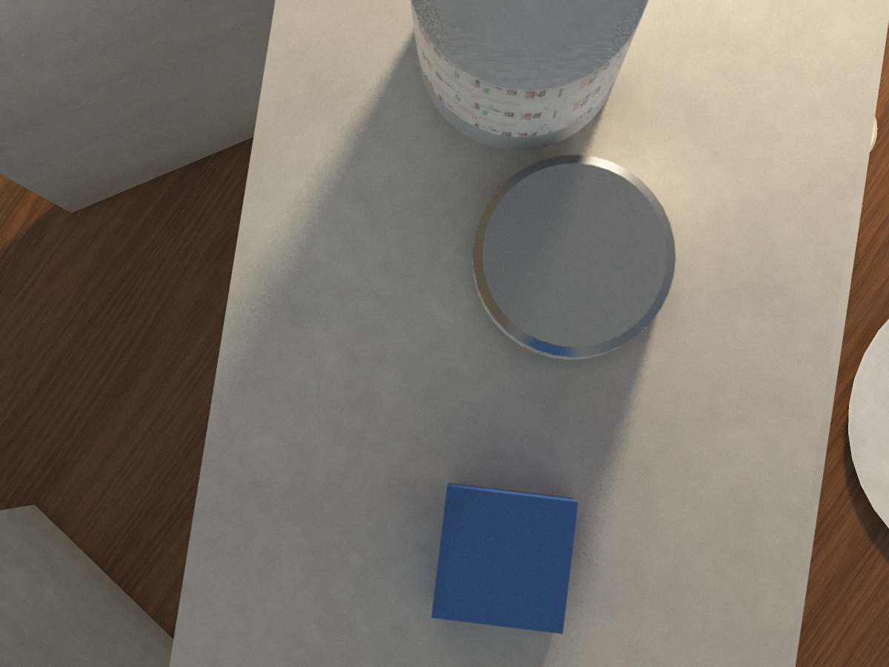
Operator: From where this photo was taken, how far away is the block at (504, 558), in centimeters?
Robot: 82
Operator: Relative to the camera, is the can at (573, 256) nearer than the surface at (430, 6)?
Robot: No.
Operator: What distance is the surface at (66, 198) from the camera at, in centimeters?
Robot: 143
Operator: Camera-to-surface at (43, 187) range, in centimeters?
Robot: 136
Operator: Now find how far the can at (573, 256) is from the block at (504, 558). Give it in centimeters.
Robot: 13
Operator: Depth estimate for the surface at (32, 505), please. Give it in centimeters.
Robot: 147
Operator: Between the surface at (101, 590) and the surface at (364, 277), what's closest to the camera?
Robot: surface at (364, 277)
